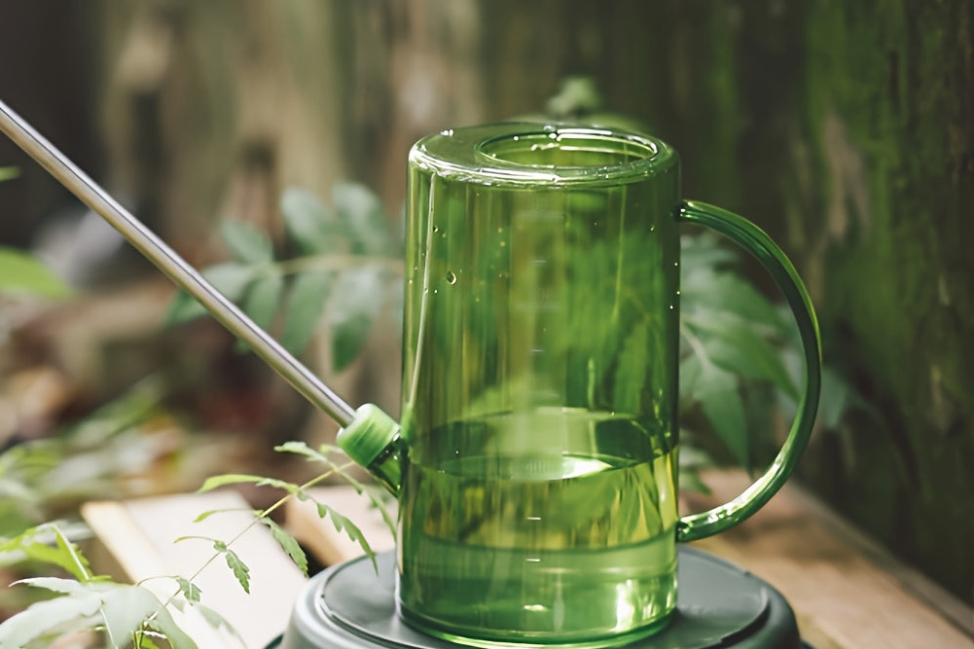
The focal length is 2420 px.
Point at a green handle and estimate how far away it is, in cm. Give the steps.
Location: (811, 368)
Opposite edges: (757, 510), (764, 233)
Span in pixels = sqrt((764 - 757)**2 + (510 - 233)**2) = 277 px
True span ~ 10.0 cm
Depth = focal length * true span / span in pixels = 2420 * 10.0 / 277 = 87.4 cm
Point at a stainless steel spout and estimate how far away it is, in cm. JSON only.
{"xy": [109, 213], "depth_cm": 86.4}
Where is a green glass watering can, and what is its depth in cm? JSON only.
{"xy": [517, 375], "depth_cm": 84.7}
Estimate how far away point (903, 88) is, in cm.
103.2
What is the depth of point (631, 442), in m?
0.859
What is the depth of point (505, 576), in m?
0.852
